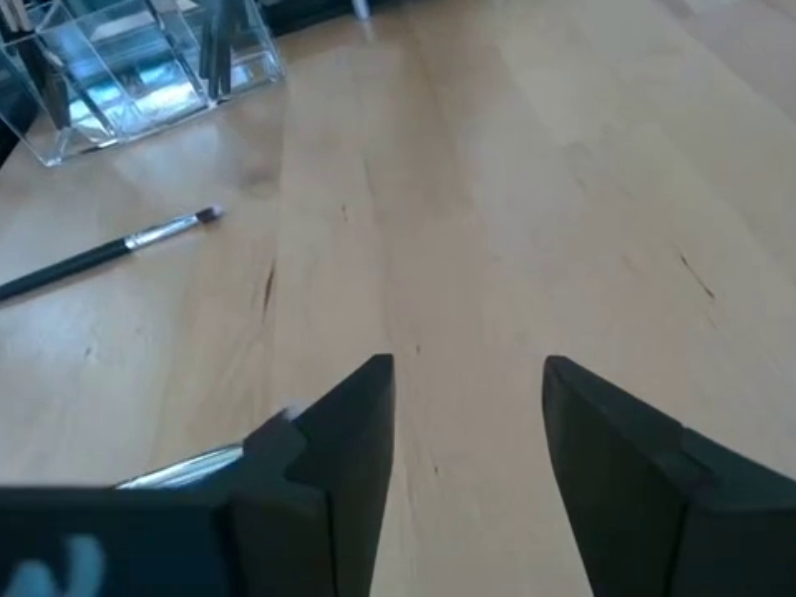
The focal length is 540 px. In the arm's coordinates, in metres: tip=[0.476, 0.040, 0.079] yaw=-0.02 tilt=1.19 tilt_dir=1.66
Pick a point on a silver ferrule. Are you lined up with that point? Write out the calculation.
Silver ferrule: at (179, 224)
Where the gripper would land if lowered vertically: (511, 521)
Gap right in the picture ~ -0.155 m
Gap up in the picture ~ 0.169 m
Picture right, in the arm's axes = (cos(yaw), sin(yaw)) = (cos(-0.02), sin(-0.02)) = (1.000, -0.020)
Picture up, in the arm's axes = (-sin(yaw), cos(yaw)) = (0.020, 1.000)
Move = gap right * picture right + gap up * picture up = -0.155 * (1.000, -0.020) + 0.169 * (0.020, 1.000) = (-0.152, 0.172) m
Target = tip + move = (0.476, 0.040) + (-0.152, 0.172) = (0.324, 0.212) m
Length of the move = sqrt((-0.152)**2 + 0.172**2) = 0.230 m
Lined up (within 0.02 m)? 0.230 >= 0.02, so no
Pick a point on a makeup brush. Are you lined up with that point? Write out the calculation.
Makeup brush: at (131, 242)
Where the gripper would land if lowered vertically: (511, 521)
Gap right in the picture ~ -0.181 m
Gap up in the picture ~ 0.160 m
Picture right, in the arm's axes = (cos(yaw), sin(yaw)) = (cos(-0.02), sin(-0.02)) = (1.000, -0.020)
Picture up, in the arm's axes = (-sin(yaw), cos(yaw)) = (0.020, 1.000)
Move = gap right * picture right + gap up * picture up = -0.181 * (1.000, -0.020) + 0.160 * (0.020, 1.000) = (-0.178, 0.164) m
Target = tip + move = (0.476, 0.040) + (-0.178, 0.164) = (0.298, 0.204) m
Length of the move = sqrt((-0.178)**2 + 0.164**2) = 0.242 m
Lined up (within 0.02 m)? 0.242 >= 0.02, so no
